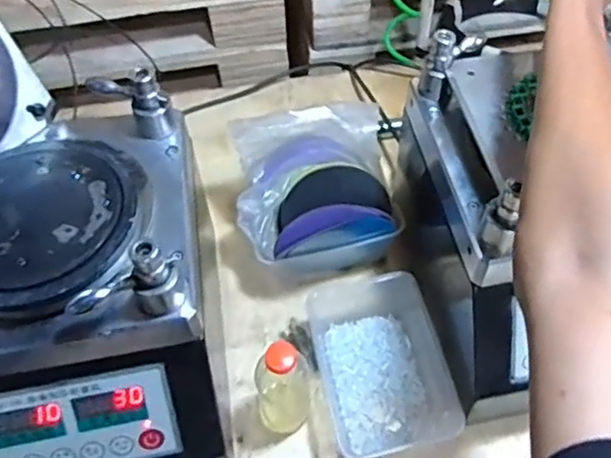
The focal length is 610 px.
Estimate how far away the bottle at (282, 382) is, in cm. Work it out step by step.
Edge pixels: (279, 339), (286, 436)
Physical span: about 9.3 cm
Apparent span = sqrt((286 - 279)^2 + (436 - 339)^2) = 97 px
Depth = focal length * physical span / apparent span = 610 * 9.3 / 97 = 58.5 cm
